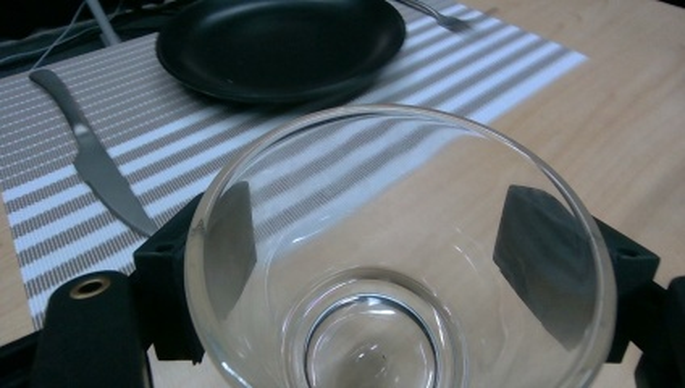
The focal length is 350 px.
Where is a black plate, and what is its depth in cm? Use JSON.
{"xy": [283, 39], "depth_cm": 32.9}
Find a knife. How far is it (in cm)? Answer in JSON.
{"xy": [99, 162], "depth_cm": 23.3}
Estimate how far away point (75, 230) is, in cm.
20.2
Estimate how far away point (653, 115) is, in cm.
26.5
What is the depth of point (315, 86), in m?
0.254
